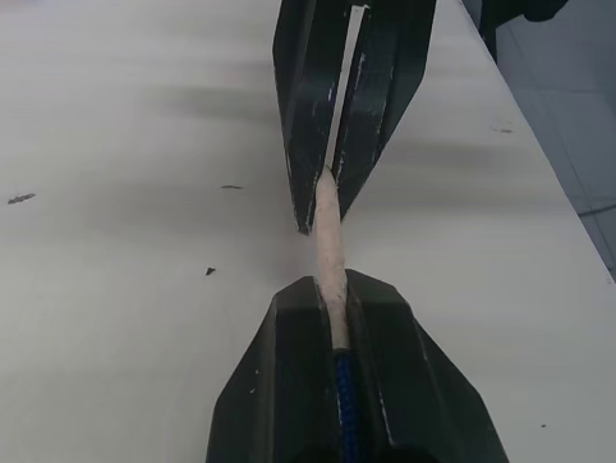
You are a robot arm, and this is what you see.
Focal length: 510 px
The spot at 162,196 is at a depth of 145 mm.
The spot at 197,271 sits 128 mm from the camera.
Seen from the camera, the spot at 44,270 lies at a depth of 126 mm.
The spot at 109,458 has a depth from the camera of 97 mm.
